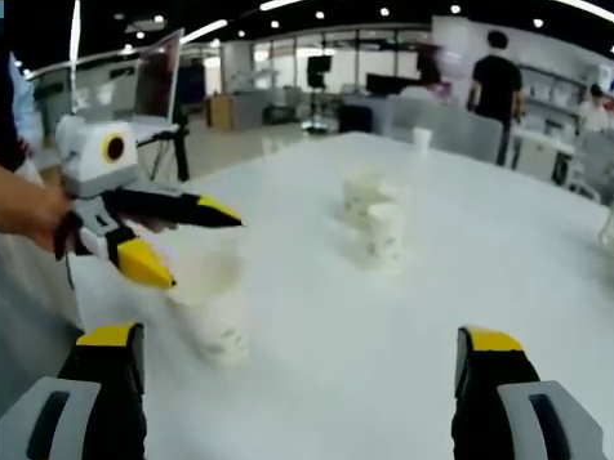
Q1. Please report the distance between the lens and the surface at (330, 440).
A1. 0.18 m

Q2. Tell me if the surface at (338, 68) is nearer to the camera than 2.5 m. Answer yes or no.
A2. no

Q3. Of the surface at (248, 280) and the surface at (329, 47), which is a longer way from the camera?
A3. the surface at (329, 47)

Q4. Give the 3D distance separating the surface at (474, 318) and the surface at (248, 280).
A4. 0.30 m

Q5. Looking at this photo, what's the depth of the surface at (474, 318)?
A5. 0.28 m

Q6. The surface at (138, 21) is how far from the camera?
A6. 3.28 m

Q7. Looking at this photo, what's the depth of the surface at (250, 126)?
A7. 5.25 m

